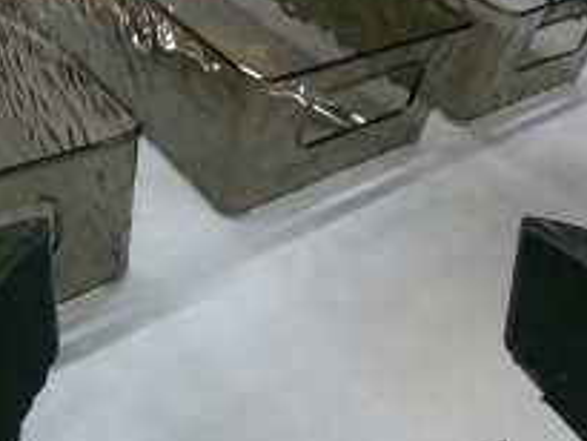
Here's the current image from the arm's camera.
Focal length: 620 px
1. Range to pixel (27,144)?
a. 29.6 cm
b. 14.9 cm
a
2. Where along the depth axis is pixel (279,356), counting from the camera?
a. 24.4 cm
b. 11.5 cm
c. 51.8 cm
a
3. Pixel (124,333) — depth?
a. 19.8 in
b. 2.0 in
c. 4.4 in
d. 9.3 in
d
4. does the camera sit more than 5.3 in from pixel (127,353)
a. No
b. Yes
b
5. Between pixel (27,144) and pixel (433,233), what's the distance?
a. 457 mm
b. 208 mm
b
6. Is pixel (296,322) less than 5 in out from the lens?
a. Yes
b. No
b
